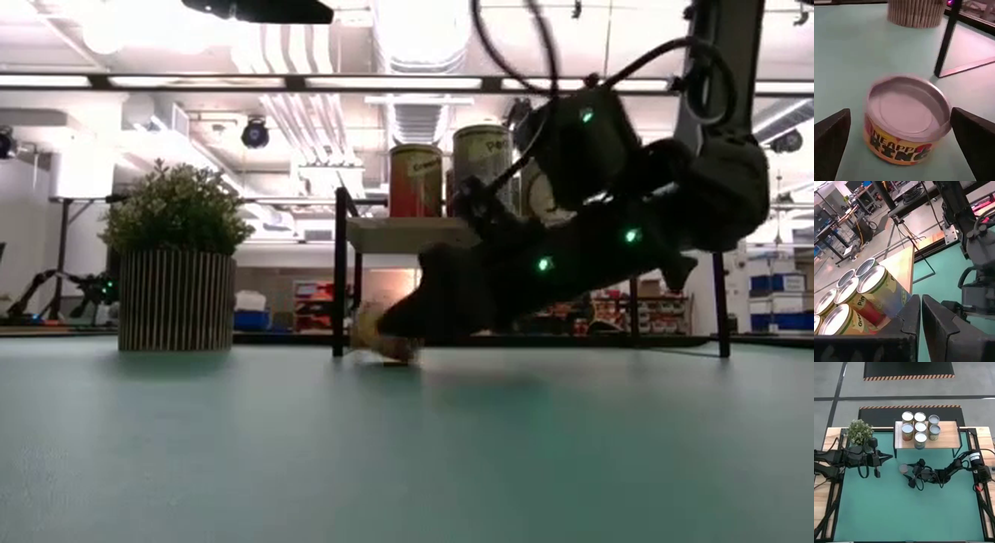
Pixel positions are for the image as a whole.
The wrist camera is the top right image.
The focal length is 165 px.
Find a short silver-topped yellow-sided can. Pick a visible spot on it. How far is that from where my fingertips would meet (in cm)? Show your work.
Where the fingertips would meet: pixel (905, 118), depth ≈ 10.9 cm
Short silver-topped yellow-sided can: pixel (906, 118), depth ≈ 11.6 cm
Forward = object depth − fingertip depth = 11.6 − 10.9 = 0.7 cm
Right of the fingertips ≈ 0.2 cm
Down from the fingertips ≈ 0.1 cm
Total distance = √(forward² + right² + down²) = √(0.7² + 0.2² + 0.1²) = 0.7 cm
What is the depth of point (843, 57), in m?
0.241
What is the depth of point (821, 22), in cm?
34.6
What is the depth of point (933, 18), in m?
0.348
